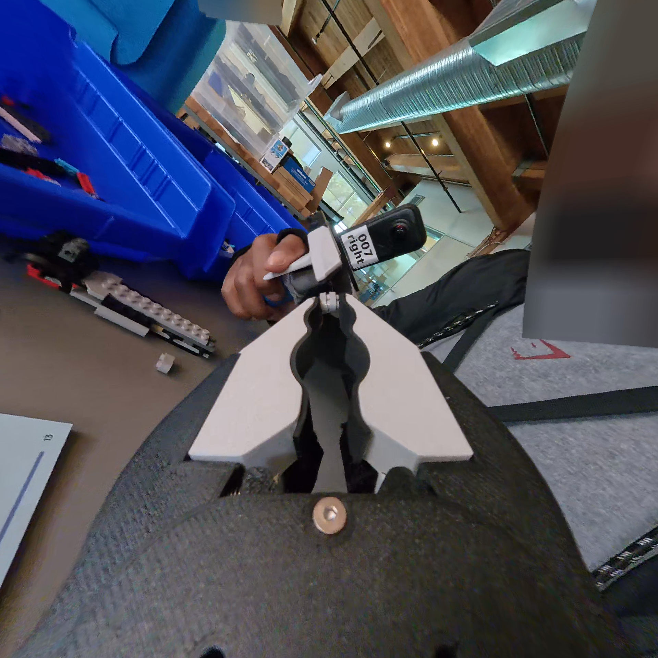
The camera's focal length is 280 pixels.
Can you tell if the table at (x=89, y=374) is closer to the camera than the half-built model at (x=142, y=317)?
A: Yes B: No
A
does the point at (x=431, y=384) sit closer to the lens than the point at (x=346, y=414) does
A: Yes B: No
A
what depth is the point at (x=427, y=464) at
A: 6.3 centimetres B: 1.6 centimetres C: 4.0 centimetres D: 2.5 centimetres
A
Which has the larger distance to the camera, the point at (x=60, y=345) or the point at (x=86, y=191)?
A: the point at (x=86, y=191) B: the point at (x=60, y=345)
A
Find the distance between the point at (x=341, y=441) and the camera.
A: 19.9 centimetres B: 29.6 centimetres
B
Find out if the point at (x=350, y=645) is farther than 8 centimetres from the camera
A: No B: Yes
A
